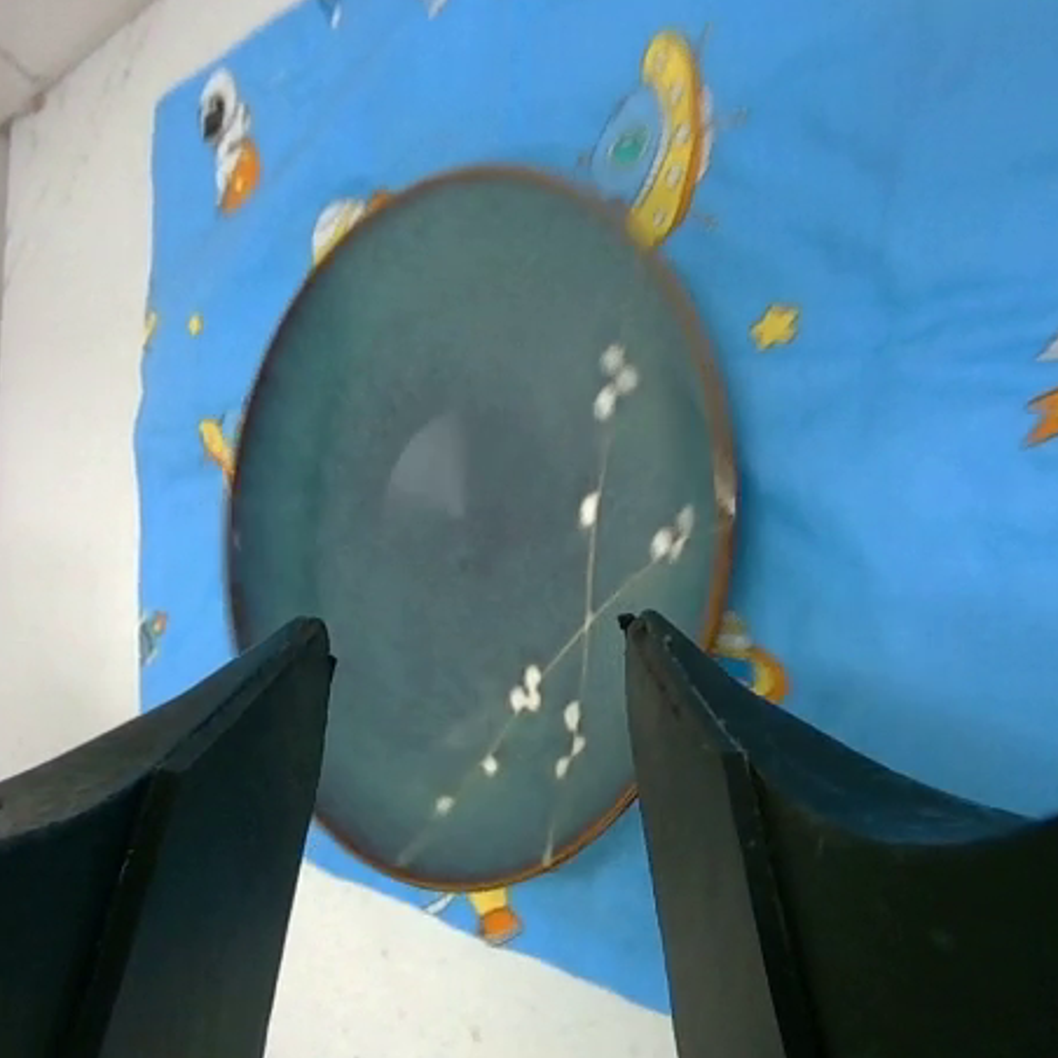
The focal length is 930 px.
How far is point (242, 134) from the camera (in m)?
0.429
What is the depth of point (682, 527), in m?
0.224
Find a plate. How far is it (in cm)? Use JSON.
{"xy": [469, 520], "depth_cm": 29.8}
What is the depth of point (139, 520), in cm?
49.4
